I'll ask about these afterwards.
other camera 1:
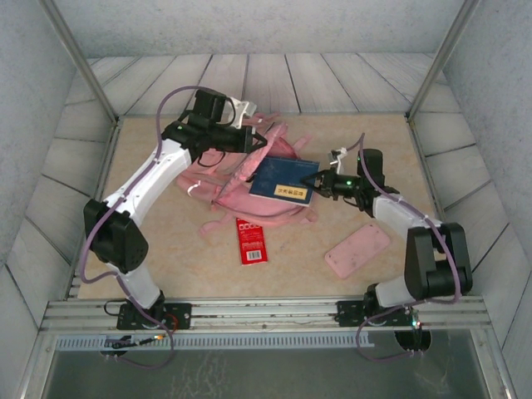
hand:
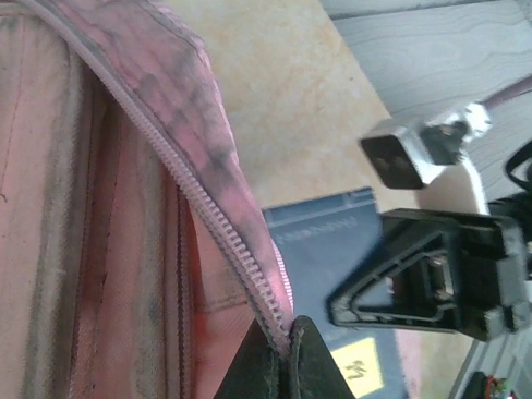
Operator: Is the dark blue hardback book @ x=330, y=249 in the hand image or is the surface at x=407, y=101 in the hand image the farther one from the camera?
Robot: The surface at x=407, y=101 in the hand image.
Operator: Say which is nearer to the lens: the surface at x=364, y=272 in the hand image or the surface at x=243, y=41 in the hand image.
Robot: The surface at x=364, y=272 in the hand image.
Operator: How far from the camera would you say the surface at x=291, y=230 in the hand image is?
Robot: About 0.195 metres.
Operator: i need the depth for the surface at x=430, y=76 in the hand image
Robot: About 0.638 metres.
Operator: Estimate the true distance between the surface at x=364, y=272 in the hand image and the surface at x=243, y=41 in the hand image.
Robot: About 0.390 metres.
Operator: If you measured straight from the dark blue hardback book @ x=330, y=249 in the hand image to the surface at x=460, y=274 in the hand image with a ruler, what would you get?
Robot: About 0.072 metres.
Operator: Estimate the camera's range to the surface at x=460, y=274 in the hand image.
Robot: About 0.217 metres.
